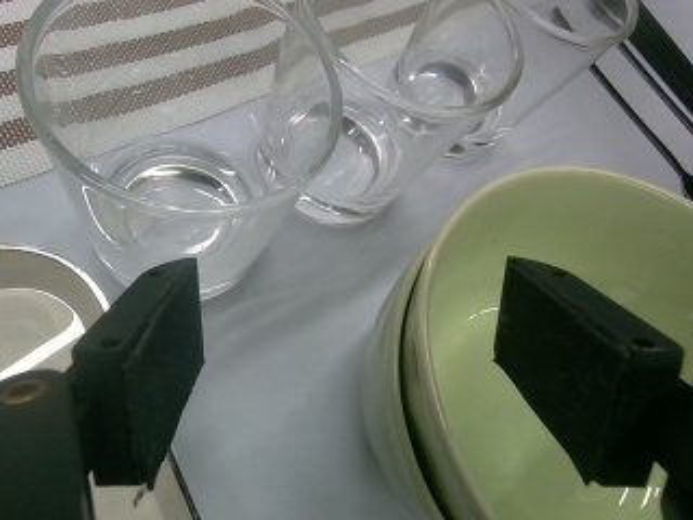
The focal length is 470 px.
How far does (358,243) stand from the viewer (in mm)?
207

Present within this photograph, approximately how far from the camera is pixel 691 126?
1.102 feet

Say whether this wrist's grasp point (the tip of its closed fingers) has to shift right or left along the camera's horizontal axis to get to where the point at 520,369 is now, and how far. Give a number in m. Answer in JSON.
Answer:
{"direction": "right", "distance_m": 0.037}

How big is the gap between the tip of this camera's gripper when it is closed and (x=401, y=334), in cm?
2.2

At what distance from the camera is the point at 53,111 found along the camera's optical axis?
0.375 feet

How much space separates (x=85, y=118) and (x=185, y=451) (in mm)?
135

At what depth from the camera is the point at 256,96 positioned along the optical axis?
0.706ft

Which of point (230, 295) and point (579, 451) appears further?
point (230, 295)

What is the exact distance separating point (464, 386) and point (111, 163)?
16.0 cm

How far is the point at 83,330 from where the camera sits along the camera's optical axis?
14.5cm

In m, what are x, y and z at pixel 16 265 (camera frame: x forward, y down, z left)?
(0.135, 0.002, 0.102)

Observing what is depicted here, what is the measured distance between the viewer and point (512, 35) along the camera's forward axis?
0.160m

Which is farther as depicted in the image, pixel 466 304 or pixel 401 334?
pixel 466 304

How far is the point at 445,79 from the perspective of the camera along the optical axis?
0.785ft

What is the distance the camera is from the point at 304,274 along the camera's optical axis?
192mm

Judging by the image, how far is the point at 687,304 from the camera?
16.6 cm

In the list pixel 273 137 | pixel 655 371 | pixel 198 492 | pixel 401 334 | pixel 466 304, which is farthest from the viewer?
pixel 273 137

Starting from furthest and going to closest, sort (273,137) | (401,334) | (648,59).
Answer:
(648,59) → (273,137) → (401,334)

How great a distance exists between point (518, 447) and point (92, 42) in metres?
0.195

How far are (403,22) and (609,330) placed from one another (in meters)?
0.244

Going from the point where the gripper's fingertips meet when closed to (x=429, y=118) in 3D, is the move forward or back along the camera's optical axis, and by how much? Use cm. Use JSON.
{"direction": "forward", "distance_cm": 2.1}

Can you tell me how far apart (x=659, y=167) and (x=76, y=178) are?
12.97 inches

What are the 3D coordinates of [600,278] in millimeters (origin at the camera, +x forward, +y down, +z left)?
(176, 7, -90)

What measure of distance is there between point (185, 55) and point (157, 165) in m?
0.062

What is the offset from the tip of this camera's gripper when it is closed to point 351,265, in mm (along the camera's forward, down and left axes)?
(88, -5, -3)

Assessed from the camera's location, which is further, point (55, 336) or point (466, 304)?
point (466, 304)

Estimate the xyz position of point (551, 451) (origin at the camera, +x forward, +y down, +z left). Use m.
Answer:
(0.180, 0.071, -0.075)
